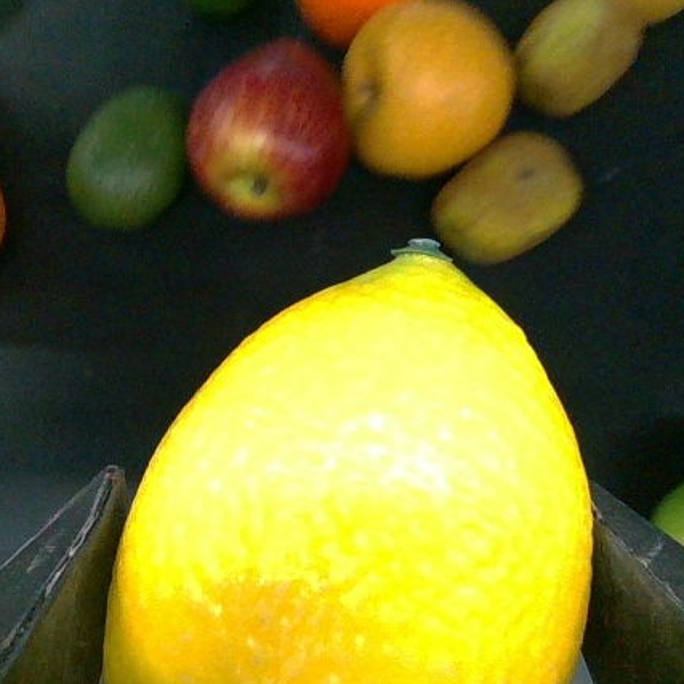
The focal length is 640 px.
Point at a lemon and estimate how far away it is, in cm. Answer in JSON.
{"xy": [359, 502], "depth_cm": 6.8}
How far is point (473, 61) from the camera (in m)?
0.31
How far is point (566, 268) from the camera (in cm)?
34.4
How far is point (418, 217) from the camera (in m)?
0.35
